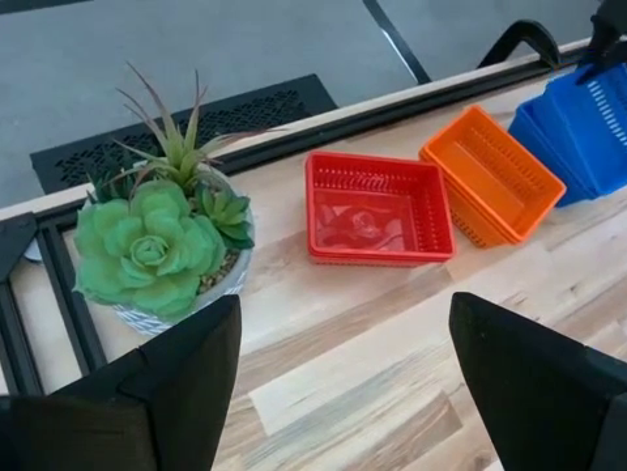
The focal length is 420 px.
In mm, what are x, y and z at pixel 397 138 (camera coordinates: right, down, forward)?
(115, -132, 580)

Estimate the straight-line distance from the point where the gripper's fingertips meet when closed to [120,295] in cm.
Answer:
21.6

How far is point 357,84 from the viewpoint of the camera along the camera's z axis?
175.1 centimetres

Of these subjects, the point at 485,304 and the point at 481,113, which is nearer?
the point at 485,304

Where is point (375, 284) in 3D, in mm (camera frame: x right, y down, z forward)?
(70, 56, 480)

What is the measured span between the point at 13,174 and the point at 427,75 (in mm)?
1626

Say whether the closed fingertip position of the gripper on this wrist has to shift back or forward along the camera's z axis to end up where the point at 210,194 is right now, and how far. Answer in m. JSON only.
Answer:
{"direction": "forward", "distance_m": 0.215}

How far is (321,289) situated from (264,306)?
0.066m

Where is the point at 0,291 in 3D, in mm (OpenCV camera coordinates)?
(-286, 51, 378)

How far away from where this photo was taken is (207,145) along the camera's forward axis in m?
0.319

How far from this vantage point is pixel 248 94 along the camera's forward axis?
905mm

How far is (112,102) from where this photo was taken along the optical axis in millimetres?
1446

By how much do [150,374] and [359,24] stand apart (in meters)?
2.105

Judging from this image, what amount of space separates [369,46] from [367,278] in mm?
1648

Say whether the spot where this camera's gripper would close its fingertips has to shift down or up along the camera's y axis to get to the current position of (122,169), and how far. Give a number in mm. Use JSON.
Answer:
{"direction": "up", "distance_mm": 69}

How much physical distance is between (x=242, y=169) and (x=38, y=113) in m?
1.236

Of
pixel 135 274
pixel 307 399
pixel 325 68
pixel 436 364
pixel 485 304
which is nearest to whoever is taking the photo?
pixel 485 304

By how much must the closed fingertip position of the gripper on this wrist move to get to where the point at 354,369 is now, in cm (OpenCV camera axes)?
(3.4, 11.8, 32.5)

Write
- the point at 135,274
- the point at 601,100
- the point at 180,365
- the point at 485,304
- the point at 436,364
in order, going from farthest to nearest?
1. the point at 601,100
2. the point at 436,364
3. the point at 135,274
4. the point at 485,304
5. the point at 180,365

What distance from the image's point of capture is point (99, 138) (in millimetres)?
781

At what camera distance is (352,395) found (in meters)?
0.423

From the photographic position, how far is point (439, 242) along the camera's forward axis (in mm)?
462

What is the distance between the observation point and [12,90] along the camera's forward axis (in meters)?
1.376

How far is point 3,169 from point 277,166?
1.177 metres

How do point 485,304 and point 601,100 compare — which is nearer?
point 485,304

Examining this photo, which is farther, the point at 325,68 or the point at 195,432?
the point at 325,68

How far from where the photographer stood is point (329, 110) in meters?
0.930
